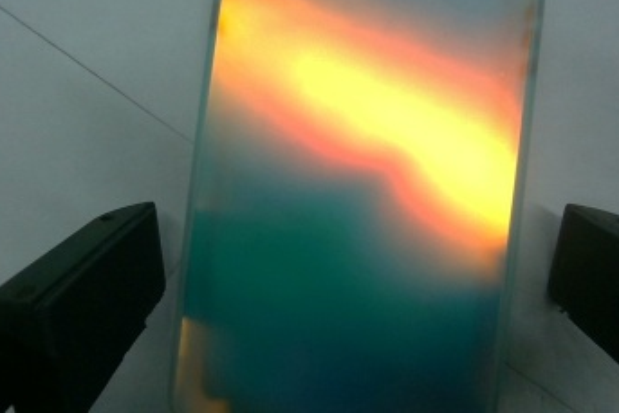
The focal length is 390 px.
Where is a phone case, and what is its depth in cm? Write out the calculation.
Location: (356, 197)
Edges: (191, 179), (511, 211)
Size in pixels = √((511 − 191)² + (211 − 179)²) = 322 px
Physical size ≈ 7.8 cm
Distance from the camera = focal length × physical size / size in pixels = 390 × 7.8 / 322 = 9.4 cm
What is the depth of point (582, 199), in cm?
9.4
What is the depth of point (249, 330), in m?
0.088
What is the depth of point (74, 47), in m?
0.102
